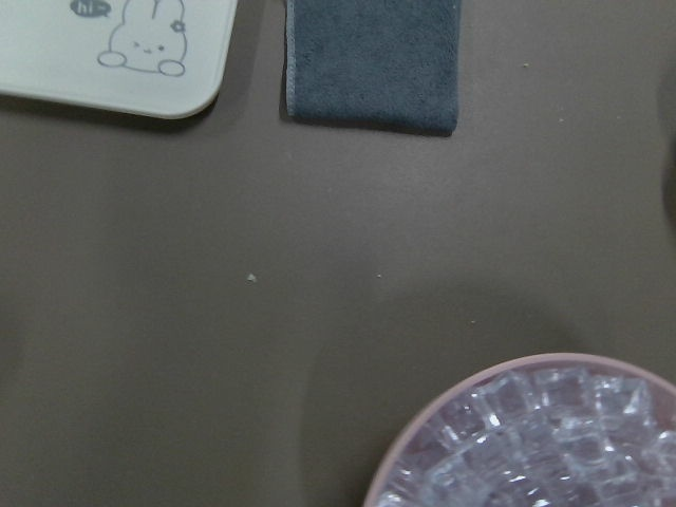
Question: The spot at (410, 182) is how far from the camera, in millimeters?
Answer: Its depth is about 344 millimeters.

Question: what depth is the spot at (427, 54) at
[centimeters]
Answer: Its depth is about 35.4 centimeters.

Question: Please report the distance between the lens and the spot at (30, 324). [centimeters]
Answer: 30.3 centimeters.

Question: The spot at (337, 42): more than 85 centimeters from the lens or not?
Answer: no

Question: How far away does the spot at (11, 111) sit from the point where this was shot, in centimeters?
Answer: The depth is 32.9 centimeters.

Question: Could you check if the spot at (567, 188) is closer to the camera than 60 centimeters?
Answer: yes

